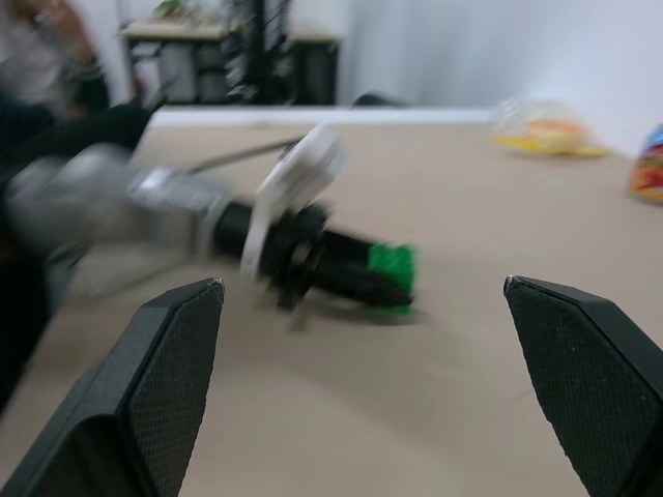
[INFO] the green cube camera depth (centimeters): 29
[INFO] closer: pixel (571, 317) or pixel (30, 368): pixel (571, 317)
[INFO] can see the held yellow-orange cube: false
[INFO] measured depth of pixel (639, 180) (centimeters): 50
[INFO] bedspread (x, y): can't see any bedspread
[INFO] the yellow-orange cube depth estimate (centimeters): yellow-orange cube not visible
